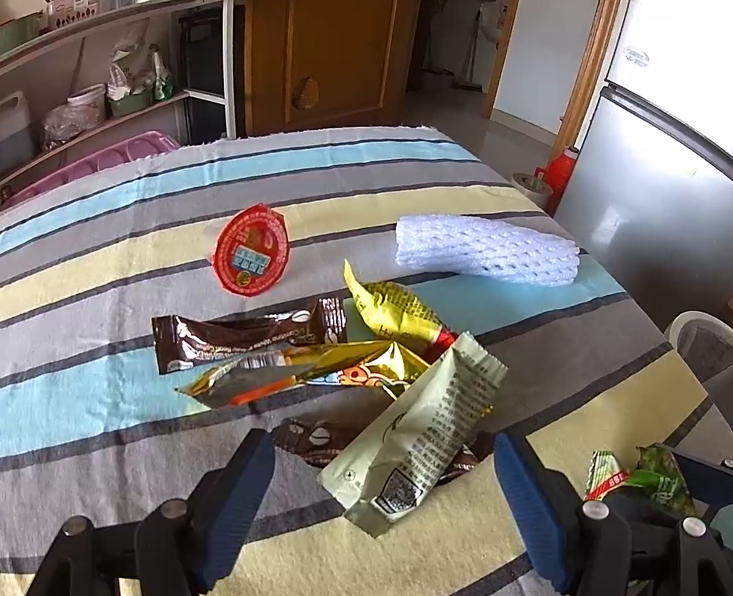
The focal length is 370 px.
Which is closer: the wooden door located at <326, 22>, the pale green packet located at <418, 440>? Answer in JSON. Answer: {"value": "pale green packet"}
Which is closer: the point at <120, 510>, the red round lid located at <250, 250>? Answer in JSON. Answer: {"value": "point at <120, 510>"}
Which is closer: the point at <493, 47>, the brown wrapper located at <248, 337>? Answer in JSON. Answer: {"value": "brown wrapper located at <248, 337>"}
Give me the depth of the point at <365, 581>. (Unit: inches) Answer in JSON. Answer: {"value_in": 3.9}
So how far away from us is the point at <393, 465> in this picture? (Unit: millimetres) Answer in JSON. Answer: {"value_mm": 114}
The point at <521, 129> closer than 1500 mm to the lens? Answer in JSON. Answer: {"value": false}
